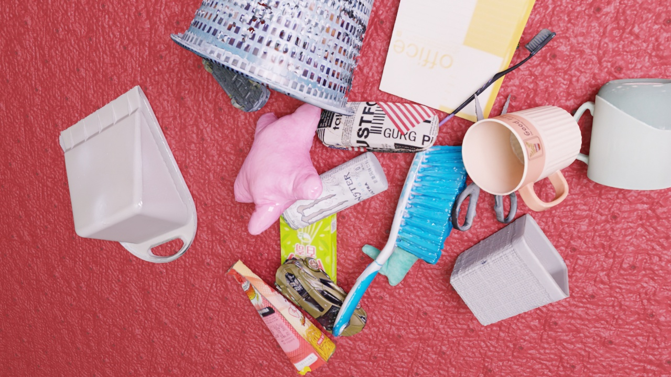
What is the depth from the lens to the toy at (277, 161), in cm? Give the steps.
Edge pixels: (265, 113), (264, 231)
Physical size across the line of sight ≈ 15.9 cm
Size in pixels = √((265 - 264)² + (231 - 113)²) = 118 px
Focal length ≈ 480 px
Distance from the camera = focal length × physical size / size in pixels = 480 × 15.9 / 118 = 64.7 cm
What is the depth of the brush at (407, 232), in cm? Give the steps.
Edge pixels: (432, 147), (340, 335)
Physical size across the line of sight ≈ 28.0 cm
Size in pixels = √((432 - 340)² + (335 - 147)²) = 209 px
Distance from the camera = focal length × physical size / size in pixels = 480 × 28.0 / 209 = 64.3 cm
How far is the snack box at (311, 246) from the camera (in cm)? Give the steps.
Edge pixels: (333, 214), (333, 281)
Physical size across the line of sight ≈ 10.5 cm
Size in pixels = 281 - 214 = 67 px
Distance from the camera = focal length × physical size / size in pixels = 480 × 10.5 / 67 = 75.2 cm
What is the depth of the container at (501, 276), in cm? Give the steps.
Edge pixels: (465, 304), (556, 249)
Physical size across the line of sight ≈ 13.4 cm
Size in pixels = √((556 - 465)² + (304 - 249)²) = 106 px
Distance from the camera = focal length × physical size / size in pixels = 480 × 13.4 / 106 = 60.7 cm
